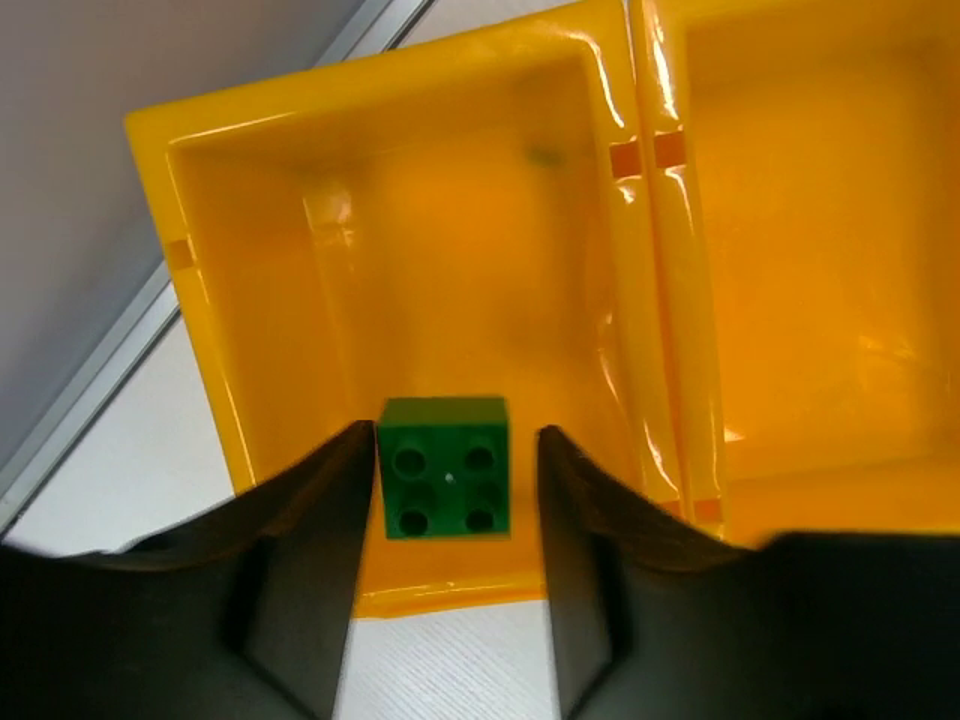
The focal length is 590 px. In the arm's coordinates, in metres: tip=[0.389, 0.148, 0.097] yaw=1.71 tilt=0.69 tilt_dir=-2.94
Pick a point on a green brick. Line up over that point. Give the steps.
Green brick: at (441, 446)
Going straight down, the gripper lands at: (452, 436)
Error right in the picture ≈ -0.001 m
Error up in the picture ≈ 0.003 m
Picture right, in the arm's axes = (cos(yaw), sin(yaw)) = (cos(1.71), sin(1.71)) = (-0.139, 0.990)
Picture up, in the arm's axes = (-sin(yaw), cos(yaw)) = (-0.990, -0.139)
Move = error right × picture right + error up × picture up = -0.001 × (-0.139, 0.990) + 0.003 × (-0.990, -0.139) = (-0.003, -0.001) m
Target = tip + move = (0.389, 0.148) + (-0.003, -0.001) = (0.386, 0.147) m
Distance to move = √((-0.003)² + (-0.001)²) = 0.003 m
Already lined up (within 0.02 m)? 0.003 < 0.02, so yes
